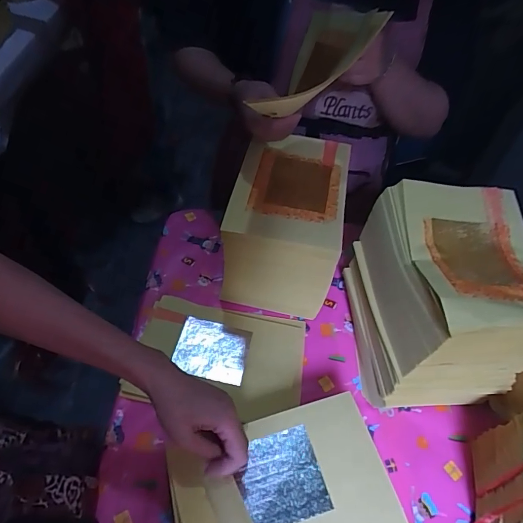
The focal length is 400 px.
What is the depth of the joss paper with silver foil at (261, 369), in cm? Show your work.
Edge pixels: (138, 339), (302, 371)
True span ≈ 24.8 cm
Span in pixels = √((302 − 138)² + (371 − 339)²) = 167 px
Distance = focal length × true span ÷ span in pixels = 400 × 24.8 ÷ 167 = 59.4 cm
